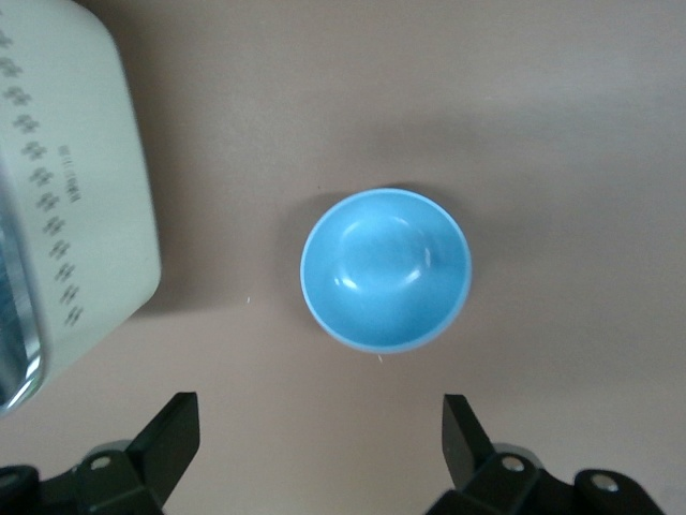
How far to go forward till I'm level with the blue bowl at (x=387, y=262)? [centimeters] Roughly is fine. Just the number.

21

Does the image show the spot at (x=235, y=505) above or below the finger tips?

below

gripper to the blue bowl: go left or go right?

right

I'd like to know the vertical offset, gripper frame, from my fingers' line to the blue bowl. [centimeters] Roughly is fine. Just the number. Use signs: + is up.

+4

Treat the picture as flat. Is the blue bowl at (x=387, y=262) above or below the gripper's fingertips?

above

